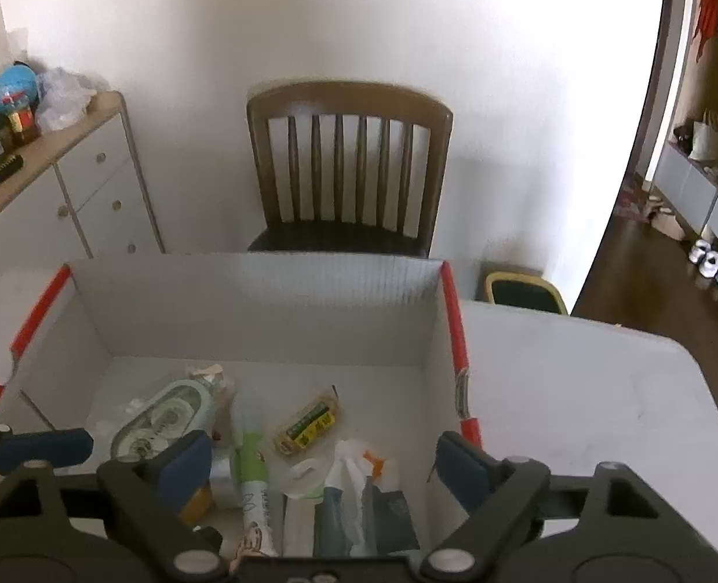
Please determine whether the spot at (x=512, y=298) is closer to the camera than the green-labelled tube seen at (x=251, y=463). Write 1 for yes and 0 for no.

0

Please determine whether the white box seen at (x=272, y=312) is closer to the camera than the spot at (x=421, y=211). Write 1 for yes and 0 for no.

1

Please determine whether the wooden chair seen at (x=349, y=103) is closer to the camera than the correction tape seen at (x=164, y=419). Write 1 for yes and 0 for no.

0

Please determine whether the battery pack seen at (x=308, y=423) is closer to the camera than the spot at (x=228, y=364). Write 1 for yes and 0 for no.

1

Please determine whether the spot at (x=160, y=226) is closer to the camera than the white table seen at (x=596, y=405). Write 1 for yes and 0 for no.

0

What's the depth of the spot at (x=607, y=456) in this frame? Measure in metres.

0.274 metres.

